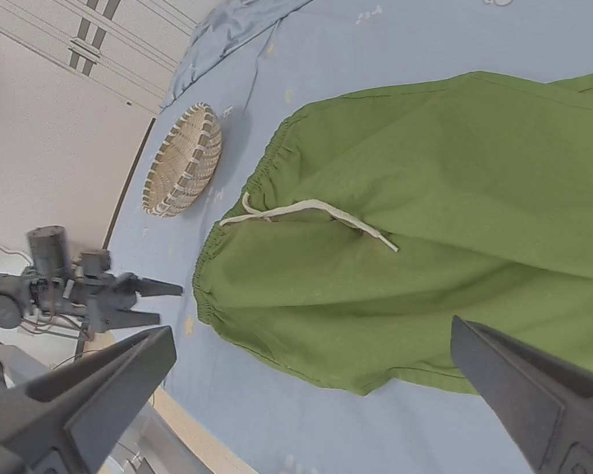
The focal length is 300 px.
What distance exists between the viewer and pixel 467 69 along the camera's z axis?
0.848 ft

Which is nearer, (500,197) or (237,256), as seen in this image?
(500,197)

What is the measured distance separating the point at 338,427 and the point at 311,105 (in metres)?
0.391

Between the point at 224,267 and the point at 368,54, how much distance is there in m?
0.354

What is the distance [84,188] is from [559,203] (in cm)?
340.8

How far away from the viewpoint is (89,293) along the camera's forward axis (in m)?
0.356

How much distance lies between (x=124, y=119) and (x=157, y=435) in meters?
3.006

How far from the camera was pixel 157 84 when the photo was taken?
1863mm

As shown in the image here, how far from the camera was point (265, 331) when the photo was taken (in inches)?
12.44

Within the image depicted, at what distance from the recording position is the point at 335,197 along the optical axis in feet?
0.896

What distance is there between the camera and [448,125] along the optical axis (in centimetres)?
23.6

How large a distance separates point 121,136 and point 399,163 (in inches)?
124.75

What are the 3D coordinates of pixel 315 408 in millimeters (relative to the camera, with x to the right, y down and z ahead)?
(18, 173, 286)

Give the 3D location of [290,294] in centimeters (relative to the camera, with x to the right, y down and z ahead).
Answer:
(-0.6, 5.7, 29.3)

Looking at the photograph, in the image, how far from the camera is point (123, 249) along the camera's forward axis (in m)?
0.933

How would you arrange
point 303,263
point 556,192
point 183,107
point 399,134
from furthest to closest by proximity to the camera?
point 183,107
point 303,263
point 399,134
point 556,192

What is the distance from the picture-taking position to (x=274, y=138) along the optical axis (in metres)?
0.431

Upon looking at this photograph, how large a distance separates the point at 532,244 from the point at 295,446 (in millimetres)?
287

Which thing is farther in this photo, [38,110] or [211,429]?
[38,110]

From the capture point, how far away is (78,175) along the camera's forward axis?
2536mm

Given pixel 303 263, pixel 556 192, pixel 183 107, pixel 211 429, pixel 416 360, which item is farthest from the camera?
pixel 183 107

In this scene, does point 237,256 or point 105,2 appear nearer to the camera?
point 237,256

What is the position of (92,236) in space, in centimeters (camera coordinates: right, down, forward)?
(-214.4, 6.5, 280.9)
